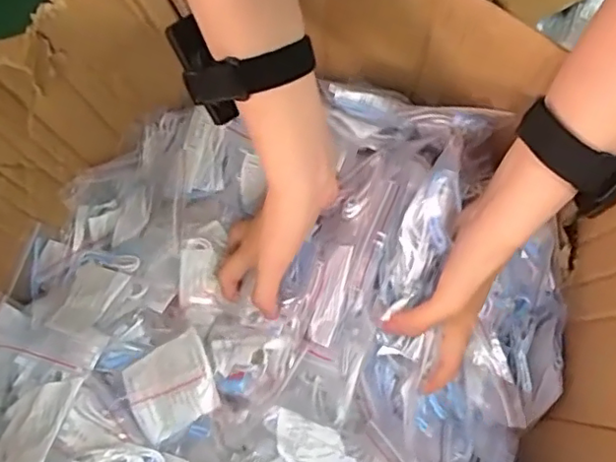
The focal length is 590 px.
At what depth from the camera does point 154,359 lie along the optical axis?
1.583 ft

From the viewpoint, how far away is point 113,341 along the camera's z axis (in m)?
0.51

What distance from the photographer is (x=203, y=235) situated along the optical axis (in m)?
0.55

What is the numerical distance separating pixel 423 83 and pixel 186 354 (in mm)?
291

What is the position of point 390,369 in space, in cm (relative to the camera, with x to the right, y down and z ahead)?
(6.1, 10.1, 42.0)

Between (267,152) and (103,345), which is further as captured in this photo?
(103,345)

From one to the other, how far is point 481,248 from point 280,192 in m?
0.14

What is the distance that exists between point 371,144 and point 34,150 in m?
0.28

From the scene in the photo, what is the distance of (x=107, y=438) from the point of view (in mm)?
471

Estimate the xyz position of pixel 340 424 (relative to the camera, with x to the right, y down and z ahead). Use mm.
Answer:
(24, 138, 411)

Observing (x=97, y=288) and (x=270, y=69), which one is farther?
(x=97, y=288)

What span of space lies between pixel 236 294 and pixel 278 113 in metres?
0.17

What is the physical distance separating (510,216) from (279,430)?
0.685 ft

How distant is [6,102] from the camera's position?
46.6 centimetres

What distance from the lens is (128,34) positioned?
481 mm

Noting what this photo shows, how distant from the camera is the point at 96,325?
50.2 centimetres

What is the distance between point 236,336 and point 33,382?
20.3cm

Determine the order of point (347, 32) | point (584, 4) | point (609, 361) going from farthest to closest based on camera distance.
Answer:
point (584, 4), point (347, 32), point (609, 361)

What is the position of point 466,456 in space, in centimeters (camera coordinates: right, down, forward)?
(12.7, 18.0, 45.3)

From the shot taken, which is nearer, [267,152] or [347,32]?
[267,152]

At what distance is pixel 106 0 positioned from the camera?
44.2 cm

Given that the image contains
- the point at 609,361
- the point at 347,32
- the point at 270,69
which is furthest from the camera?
the point at 347,32

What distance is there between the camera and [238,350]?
0.45 metres
